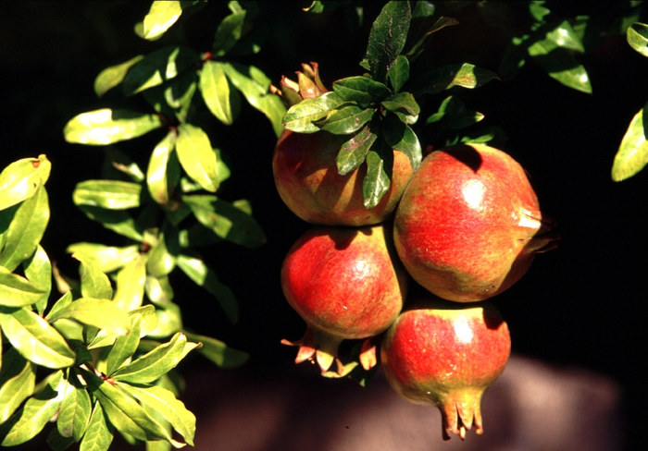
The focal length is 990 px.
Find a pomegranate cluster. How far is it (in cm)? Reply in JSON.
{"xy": [400, 249], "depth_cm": 50.0}
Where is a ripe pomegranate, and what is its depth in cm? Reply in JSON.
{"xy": [321, 170], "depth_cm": 48.9}
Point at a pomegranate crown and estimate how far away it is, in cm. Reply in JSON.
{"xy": [301, 86], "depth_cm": 50.0}
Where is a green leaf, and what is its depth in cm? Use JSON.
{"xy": [109, 127], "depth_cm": 56.4}
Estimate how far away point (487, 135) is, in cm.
52.0
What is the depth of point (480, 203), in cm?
48.1
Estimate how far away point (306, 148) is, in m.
0.49
